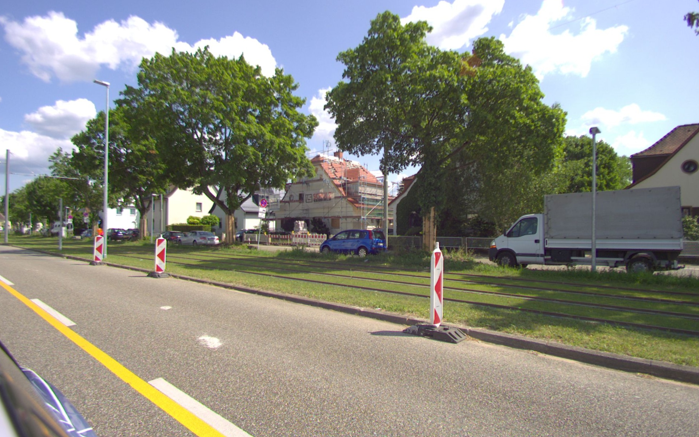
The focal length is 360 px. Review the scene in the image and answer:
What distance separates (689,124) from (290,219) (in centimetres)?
3594

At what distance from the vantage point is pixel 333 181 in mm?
39072

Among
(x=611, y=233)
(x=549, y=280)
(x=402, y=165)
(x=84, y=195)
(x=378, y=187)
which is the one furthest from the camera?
(x=84, y=195)

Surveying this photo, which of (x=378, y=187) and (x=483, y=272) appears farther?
(x=378, y=187)

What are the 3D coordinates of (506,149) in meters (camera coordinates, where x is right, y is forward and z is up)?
(6.18, 14.43, 2.65)

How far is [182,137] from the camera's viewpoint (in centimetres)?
2412

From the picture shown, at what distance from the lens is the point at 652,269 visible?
10.4 meters

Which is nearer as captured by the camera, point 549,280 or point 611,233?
point 549,280

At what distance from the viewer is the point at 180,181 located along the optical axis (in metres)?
26.3

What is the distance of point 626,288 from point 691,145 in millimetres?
18121

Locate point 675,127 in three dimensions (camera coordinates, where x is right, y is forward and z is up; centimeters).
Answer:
(2178, 2463, 590)

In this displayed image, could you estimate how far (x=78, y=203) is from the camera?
51636 mm

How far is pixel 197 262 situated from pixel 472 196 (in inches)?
674

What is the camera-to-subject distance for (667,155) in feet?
75.6

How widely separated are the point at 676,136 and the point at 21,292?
33.5m

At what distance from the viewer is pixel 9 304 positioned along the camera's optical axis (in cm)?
687

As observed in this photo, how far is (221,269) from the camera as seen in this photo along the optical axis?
13593 millimetres

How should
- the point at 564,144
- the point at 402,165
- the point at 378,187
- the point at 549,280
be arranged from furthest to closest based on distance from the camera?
1. the point at 378,187
2. the point at 402,165
3. the point at 564,144
4. the point at 549,280

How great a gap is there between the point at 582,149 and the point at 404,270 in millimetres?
34892

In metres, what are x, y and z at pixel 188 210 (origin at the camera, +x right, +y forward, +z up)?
(-27.84, 62.37, 1.28)

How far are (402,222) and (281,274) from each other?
2202cm

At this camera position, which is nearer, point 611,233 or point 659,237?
point 659,237

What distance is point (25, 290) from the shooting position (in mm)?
8457
